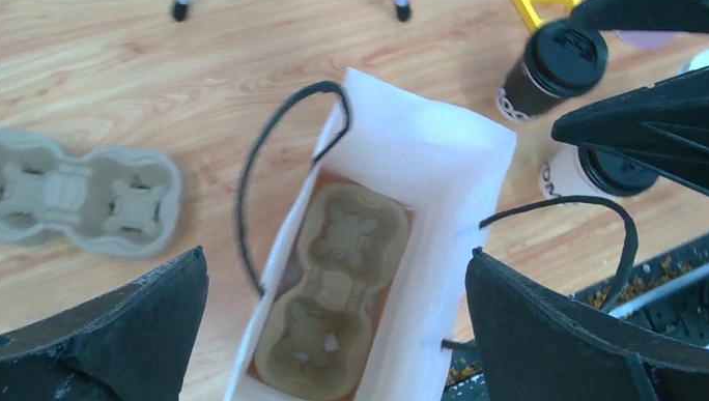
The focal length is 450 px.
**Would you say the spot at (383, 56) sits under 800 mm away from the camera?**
Yep.

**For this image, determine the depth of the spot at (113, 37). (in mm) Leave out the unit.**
531

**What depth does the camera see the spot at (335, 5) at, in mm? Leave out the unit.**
589

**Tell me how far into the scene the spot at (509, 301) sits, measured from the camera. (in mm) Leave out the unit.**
112

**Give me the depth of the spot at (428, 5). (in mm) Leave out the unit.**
611

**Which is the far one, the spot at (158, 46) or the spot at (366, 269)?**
spot at (158, 46)

